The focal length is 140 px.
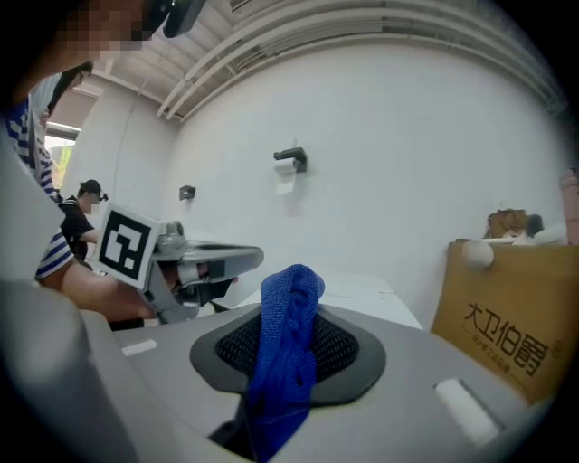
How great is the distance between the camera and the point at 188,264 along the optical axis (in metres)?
0.120

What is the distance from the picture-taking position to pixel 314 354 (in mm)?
78

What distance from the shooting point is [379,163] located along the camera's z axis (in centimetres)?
56.9

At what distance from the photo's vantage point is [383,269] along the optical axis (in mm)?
551

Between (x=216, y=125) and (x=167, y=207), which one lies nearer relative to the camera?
(x=216, y=125)

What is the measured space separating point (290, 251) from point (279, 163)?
48.0 cm

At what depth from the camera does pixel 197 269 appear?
126 millimetres

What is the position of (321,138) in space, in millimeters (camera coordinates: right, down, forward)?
(184, -546, 694)

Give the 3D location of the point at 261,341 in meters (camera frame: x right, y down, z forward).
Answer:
(-0.018, 0.071, 0.074)

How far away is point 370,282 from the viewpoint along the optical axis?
1.418 feet

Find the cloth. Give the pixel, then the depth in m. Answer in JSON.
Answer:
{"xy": [284, 354], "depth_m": 0.073}

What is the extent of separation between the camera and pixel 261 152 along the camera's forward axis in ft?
2.818

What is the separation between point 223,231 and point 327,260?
0.763m

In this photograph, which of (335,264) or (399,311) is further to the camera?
(335,264)

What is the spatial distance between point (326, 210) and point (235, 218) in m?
0.612

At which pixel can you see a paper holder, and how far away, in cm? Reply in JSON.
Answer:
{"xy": [292, 161], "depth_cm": 64.8}

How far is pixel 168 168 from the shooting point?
5.147ft

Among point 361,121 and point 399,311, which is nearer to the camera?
point 399,311
